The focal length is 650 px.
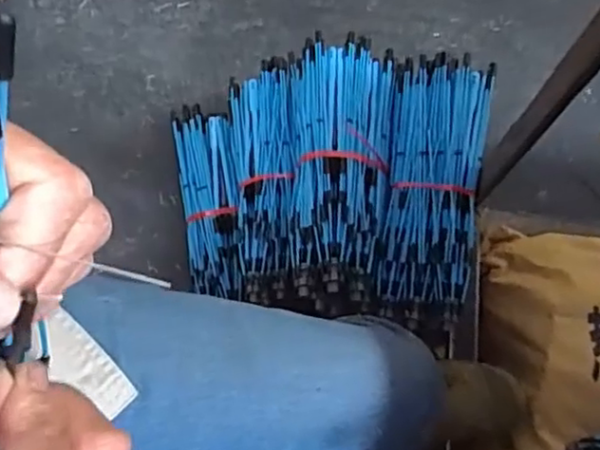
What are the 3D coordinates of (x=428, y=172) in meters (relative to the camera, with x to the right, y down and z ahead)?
(0.149, -0.061, 0.744)

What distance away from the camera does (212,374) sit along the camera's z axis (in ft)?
1.319

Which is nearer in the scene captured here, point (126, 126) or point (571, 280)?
point (571, 280)

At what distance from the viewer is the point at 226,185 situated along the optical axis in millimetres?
902

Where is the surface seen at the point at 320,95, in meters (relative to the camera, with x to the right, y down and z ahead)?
(0.026, -0.163, 0.808)

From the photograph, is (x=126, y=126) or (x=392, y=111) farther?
(x=126, y=126)

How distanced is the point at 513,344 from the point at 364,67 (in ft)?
1.366

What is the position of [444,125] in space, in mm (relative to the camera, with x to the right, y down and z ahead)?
(169, -116, 751)

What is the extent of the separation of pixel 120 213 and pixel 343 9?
0.494 m

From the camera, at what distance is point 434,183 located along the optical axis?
0.737m

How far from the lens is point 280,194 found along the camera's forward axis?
0.828 meters

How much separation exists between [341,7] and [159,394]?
0.837 meters

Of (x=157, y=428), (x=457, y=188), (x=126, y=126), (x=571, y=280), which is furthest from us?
(x=126, y=126)

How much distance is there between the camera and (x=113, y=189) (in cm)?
102.3

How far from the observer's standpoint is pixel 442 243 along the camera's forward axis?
726 mm

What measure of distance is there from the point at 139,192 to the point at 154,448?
667mm

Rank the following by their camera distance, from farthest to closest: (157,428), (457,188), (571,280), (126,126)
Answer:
1. (126,126)
2. (571,280)
3. (457,188)
4. (157,428)

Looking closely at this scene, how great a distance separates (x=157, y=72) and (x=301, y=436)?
81.2 centimetres

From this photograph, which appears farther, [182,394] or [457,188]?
[457,188]

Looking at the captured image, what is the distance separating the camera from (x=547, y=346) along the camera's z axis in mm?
786

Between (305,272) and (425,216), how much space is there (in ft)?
0.501

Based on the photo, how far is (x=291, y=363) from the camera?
41.8cm

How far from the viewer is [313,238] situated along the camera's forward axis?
0.727m
